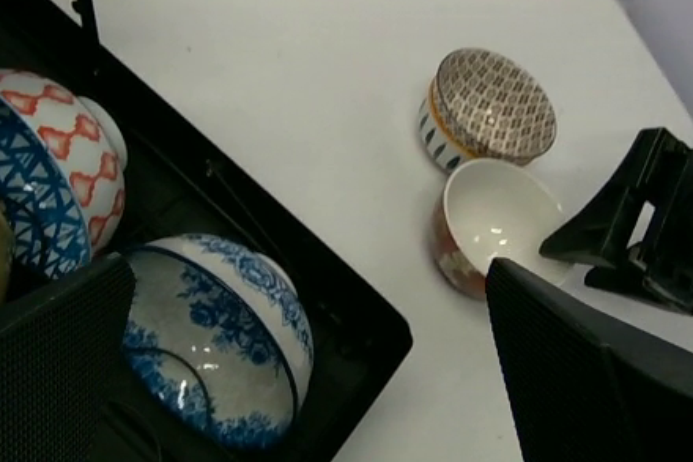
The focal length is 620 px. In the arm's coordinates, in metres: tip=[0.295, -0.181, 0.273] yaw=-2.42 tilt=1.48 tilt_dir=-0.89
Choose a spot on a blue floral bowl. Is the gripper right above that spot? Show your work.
Blue floral bowl: at (216, 336)
Spot straight below the gripper: (169, 455)
Offset right in the image ≈ 0.011 m
Offset up in the image ≈ 0.053 m
Image right, in the arm's axes = (cos(yaw), sin(yaw)) = (cos(-2.42), sin(-2.42)) = (-0.751, -0.661)
Image up, in the arm's axes = (-sin(yaw), cos(yaw)) = (0.661, -0.751)
Move = offset right × image right + offset up × image up = 0.011 × (-0.751, -0.661) + 0.053 × (0.661, -0.751) = (0.027, -0.047) m
New position = tip + move = (0.295, -0.181) + (0.027, -0.047) = (0.322, -0.228) m
Length of the move = √(0.027² + (-0.047)²) = 0.054 m
Lined up (within 0.02 m)? 0.054 ≥ 0.02, so no
